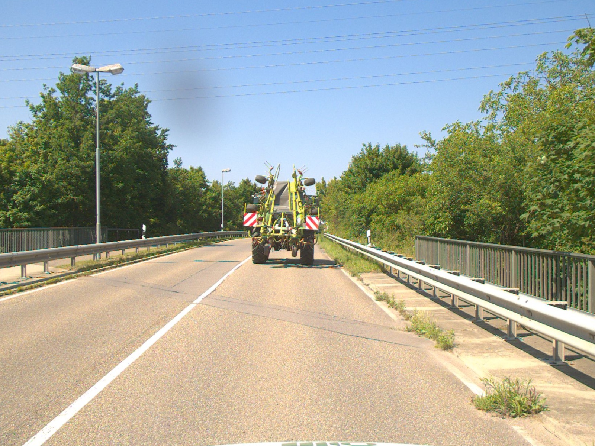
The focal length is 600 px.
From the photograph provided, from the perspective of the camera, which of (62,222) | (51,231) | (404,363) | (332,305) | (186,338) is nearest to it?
(404,363)

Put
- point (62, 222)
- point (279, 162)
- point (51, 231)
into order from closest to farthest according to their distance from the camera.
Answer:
point (279, 162) → point (51, 231) → point (62, 222)

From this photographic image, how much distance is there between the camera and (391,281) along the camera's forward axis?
593 inches

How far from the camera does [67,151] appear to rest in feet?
103

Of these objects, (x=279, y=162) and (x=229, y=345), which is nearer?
(x=229, y=345)

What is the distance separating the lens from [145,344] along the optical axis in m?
7.38

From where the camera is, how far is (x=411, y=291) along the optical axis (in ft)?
42.1

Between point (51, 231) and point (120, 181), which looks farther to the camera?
point (120, 181)

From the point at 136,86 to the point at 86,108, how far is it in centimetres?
335

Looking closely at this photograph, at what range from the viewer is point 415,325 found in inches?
347

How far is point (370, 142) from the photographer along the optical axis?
136 feet

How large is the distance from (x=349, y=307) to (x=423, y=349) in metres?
3.71

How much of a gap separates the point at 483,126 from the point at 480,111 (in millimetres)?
3484

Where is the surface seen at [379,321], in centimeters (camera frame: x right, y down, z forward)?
(131, 151, 963)

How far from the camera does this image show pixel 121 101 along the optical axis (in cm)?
3599

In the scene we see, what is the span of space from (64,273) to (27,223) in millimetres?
12455

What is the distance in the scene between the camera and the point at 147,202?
5101 centimetres

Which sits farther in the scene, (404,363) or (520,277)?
(520,277)

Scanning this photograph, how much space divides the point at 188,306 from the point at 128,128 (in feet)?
92.2

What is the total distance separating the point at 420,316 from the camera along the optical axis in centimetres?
866

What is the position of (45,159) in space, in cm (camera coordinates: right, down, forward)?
(-1366, -331, 3258)

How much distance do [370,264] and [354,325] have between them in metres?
10.2

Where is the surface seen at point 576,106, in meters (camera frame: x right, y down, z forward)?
(7.44, -2.96, 16.01)
